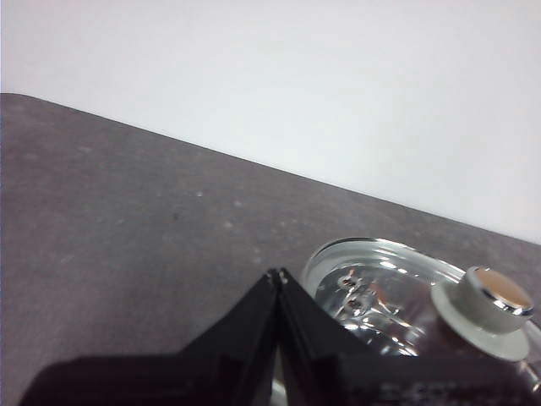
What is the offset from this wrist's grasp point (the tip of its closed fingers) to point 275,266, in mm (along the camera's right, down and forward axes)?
(-2, 59, 393)

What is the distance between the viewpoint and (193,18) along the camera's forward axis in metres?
0.655

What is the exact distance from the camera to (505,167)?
90.9cm

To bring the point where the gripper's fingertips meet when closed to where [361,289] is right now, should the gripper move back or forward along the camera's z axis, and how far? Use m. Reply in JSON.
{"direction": "forward", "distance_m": 0.217}

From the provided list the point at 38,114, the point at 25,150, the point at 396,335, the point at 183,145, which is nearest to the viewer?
the point at 396,335

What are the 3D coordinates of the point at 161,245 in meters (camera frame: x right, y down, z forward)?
(-0.143, 0.052, 0.474)

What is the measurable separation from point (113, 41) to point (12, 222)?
38.6cm

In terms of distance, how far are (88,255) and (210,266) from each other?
13.6 cm

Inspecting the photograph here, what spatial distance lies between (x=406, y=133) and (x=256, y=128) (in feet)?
1.054

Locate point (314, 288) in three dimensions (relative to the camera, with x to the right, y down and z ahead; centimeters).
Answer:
(2.8, 6.4, 29.3)

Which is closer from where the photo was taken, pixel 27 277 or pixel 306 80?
pixel 27 277

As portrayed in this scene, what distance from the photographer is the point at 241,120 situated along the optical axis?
0.764m

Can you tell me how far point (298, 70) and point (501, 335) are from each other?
0.590m

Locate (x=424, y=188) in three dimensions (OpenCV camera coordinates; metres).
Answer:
(0.353, -0.037, 0.918)

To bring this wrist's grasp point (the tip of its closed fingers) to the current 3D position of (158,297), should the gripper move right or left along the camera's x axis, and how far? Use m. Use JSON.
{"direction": "left", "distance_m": 0.124}

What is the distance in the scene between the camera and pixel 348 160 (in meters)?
0.845

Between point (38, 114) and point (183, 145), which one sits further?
point (183, 145)

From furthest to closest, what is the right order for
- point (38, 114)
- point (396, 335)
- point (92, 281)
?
point (38, 114)
point (92, 281)
point (396, 335)

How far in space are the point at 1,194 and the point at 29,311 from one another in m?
0.184

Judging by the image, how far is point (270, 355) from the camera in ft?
0.360

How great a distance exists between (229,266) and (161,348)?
5.99 inches

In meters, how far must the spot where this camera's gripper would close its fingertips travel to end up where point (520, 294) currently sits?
0.208

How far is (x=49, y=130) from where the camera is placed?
0.615 meters

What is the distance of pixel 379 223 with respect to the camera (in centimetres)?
77.3

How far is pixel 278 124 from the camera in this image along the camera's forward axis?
0.778 m

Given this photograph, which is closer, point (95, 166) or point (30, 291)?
point (30, 291)

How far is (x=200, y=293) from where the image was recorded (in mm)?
430
